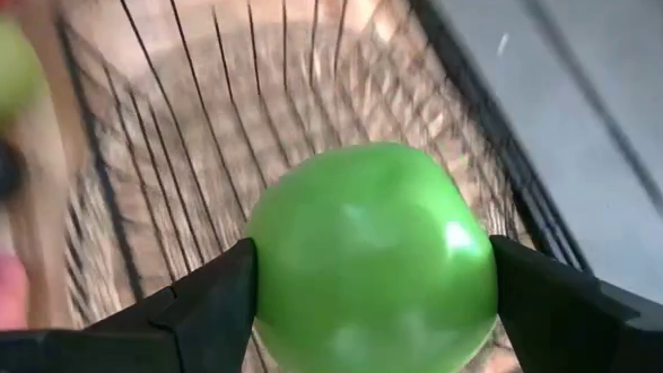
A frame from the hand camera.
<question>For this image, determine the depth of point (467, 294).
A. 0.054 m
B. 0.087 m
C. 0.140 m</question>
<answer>B. 0.087 m</answer>
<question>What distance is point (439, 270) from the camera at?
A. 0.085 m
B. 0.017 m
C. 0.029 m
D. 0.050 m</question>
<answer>A. 0.085 m</answer>
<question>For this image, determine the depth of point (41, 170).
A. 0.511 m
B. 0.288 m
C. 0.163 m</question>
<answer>B. 0.288 m</answer>
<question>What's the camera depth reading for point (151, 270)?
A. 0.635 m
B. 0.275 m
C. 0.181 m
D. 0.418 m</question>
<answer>B. 0.275 m</answer>
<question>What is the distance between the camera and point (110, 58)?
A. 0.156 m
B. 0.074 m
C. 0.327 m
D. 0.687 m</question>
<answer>C. 0.327 m</answer>
